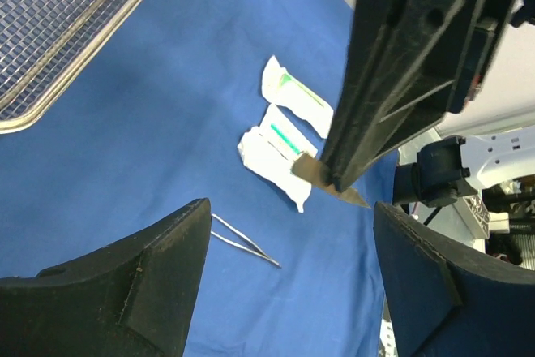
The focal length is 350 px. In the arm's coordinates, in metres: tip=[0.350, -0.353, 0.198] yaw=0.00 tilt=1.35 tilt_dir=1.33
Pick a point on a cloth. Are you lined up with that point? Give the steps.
Cloth: pixel (126, 153)
Spot straight below the gripper: (124, 248)
Gap right in the picture ≈ -0.012 m
Gap up in the picture ≈ 0.072 m
Picture right, in the arm's axes = (cos(yaw), sin(yaw)) = (cos(0.00), sin(0.00)) = (1.000, 0.000)
Picture up, in the arm's axes = (-sin(yaw), cos(yaw)) = (0.000, 1.000)
Move = gap right × picture right + gap up × picture up = -0.012 × (1.000, 0.000) + 0.072 × (0.000, 1.000) = (-0.012, 0.072) m
New position = tip + move = (0.350, -0.353) + (-0.012, 0.072) = (0.338, -0.281) m
Length of the move = √((-0.012)² + 0.072²) = 0.073 m
Lined up (within 0.02 m)? 0.073 ≥ 0.02, so no
